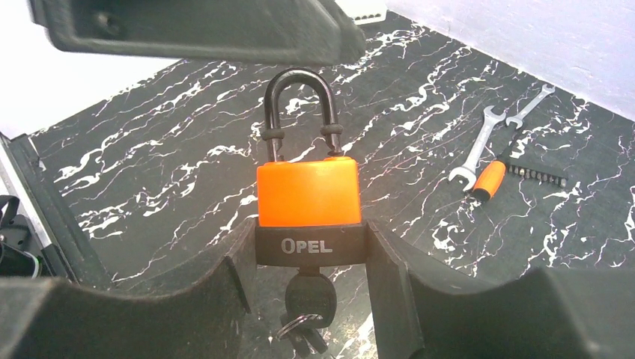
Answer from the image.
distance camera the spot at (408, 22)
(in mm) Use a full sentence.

Relative to the camera, the spot at (408, 22) sits at a depth of 678 mm.

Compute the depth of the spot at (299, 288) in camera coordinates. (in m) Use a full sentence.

Seen from the camera, the spot at (299, 288) lies at a depth of 0.133 m.

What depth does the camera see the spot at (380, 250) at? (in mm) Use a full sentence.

Measured from the camera, the spot at (380, 250) is 106 mm away.

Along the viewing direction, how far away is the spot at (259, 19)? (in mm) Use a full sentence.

The range from the camera to the spot at (259, 19) is 100 mm.

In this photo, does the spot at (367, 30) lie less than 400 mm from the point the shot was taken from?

No

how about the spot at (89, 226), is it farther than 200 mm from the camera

Yes

